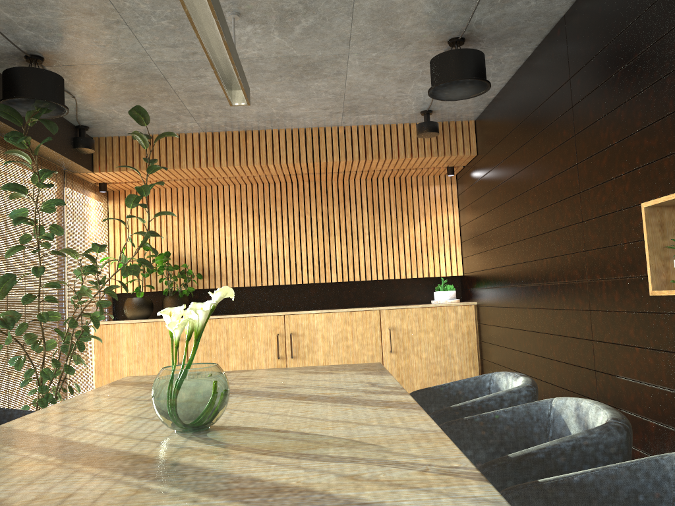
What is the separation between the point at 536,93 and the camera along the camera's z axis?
5129 mm

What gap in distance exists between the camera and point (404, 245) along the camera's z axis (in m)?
8.35

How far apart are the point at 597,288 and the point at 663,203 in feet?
4.27

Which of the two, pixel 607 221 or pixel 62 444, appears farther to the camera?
pixel 607 221

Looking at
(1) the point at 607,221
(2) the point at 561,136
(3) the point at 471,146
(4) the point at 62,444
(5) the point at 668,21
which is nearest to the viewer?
(4) the point at 62,444

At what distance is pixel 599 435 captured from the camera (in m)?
1.97

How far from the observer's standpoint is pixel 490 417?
254 cm

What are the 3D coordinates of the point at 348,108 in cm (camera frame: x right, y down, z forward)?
(12, -160, 646)

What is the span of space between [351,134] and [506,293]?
269 centimetres

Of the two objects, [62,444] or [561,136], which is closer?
[62,444]

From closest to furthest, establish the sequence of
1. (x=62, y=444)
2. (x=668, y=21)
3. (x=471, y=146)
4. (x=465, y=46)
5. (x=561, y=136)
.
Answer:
1. (x=62, y=444)
2. (x=668, y=21)
3. (x=561, y=136)
4. (x=465, y=46)
5. (x=471, y=146)

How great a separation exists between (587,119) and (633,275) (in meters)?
1.22

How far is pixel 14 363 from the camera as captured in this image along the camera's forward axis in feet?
16.8

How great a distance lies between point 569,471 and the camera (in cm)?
194

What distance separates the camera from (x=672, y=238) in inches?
121

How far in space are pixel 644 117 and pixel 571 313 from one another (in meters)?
1.73

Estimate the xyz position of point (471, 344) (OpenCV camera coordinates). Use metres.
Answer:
(1.71, 1.17, 7.46)

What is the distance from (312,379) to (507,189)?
3500 millimetres

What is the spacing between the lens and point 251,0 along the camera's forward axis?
4054 millimetres

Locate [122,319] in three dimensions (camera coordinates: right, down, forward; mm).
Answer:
(-3000, 936, 8175)

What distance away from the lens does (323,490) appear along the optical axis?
4.72 feet

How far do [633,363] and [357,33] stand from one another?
3139mm

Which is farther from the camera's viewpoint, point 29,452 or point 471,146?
point 471,146
